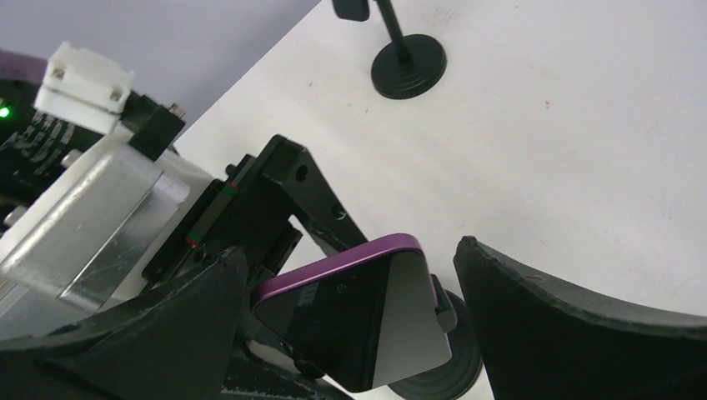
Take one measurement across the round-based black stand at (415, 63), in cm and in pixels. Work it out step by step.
Actual size ~ 10.9 cm
Edges: (374, 83), (444, 50)
Size in pixels = sqrt((444 - 374)**2 + (83 - 50)**2) = 77 px
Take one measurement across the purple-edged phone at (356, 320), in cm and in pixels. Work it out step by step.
Actual size ~ 7.1 cm
Edges: (289, 344), (434, 293)
Size in pixels = sqrt((434 - 289)**2 + (344 - 293)**2) = 154 px
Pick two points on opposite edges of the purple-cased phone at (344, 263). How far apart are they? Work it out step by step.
Actual size ~ 7.2 cm
Edges: (253, 293), (417, 241)
Size in pixels = sqrt((417 - 253)**2 + (293 - 241)**2) = 172 px
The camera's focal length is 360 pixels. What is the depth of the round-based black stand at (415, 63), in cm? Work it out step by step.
Distance from the camera = focal length * actual size / size in pixels = 360 * 10.9 / 77 = 51.0 cm
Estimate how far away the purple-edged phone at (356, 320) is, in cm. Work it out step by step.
Distance from the camera = focal length * actual size / size in pixels = 360 * 7.1 / 154 = 16.6 cm
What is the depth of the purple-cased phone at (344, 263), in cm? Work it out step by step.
Distance from the camera = focal length * actual size / size in pixels = 360 * 7.2 / 172 = 15.1 cm
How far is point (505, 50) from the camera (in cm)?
48.2
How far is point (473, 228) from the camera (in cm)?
39.6
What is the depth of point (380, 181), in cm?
46.9
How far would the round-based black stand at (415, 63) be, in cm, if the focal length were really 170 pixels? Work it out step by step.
Distance from the camera = focal length * actual size / size in pixels = 170 * 10.9 / 77 = 24.1 cm
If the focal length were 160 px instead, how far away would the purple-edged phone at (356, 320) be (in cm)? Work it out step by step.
Distance from the camera = focal length * actual size / size in pixels = 160 * 7.1 / 154 = 7.4 cm
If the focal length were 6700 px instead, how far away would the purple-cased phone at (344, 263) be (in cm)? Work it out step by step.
Distance from the camera = focal length * actual size / size in pixels = 6700 * 7.2 / 172 = 280.5 cm
